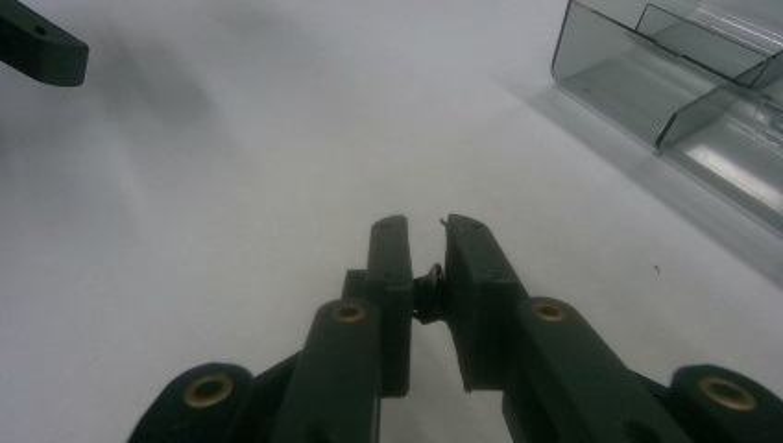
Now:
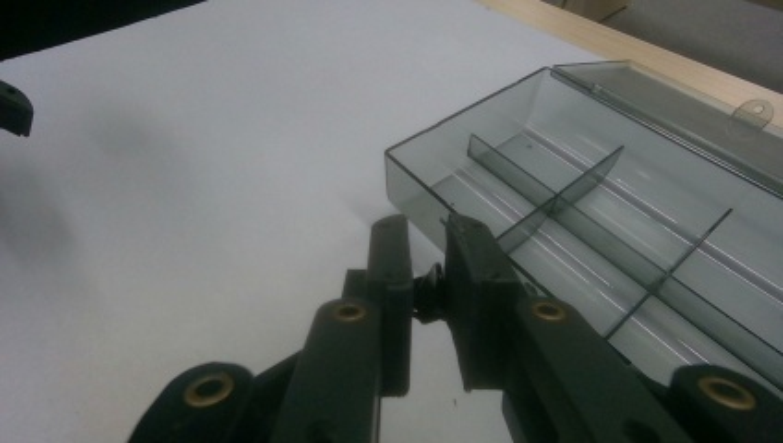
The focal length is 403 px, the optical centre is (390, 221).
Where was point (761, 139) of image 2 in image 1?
out of view
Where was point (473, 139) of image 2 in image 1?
[650, 9]
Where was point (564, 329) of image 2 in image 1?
on the gripper
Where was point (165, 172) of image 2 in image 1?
[296, 51]
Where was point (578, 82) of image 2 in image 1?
out of view
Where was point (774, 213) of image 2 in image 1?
out of view
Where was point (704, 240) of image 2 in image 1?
out of view
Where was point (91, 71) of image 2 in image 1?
out of view
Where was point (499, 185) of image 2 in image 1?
[675, 65]
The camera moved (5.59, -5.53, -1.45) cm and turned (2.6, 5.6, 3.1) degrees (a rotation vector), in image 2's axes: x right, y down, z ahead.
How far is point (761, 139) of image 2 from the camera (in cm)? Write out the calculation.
Same point in image 1: out of view, so can't triangulate
Depth ≈ 26.3 cm
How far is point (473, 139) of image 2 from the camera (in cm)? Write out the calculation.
Same point in image 1: (650, 9)
Lens distortion: small
Corrected for the turn = (650, 9) rotated by (-2.6, -5.6, -3.1) degrees = (582, 31)
Parallax in x = 582 − 473 = 109 px
Pixels from centre = 582 − 390 = 192 px
Depth = (focal length × move right − pixels from centre × move ahead) / parallax = (403 × 5.59 − 192 × (-1.45)) / 109 = (2252.77 − (-278.4)) / 109 = 2531.17 / 109 = 23.2 cm
